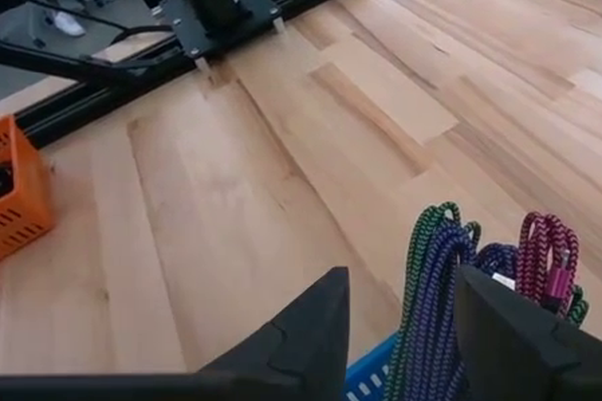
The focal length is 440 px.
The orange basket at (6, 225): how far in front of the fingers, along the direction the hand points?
Roughly 9.9 inches
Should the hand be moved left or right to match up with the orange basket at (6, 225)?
Left
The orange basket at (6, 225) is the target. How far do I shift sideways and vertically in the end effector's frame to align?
12.8 inches to the left / 3.5 inches down
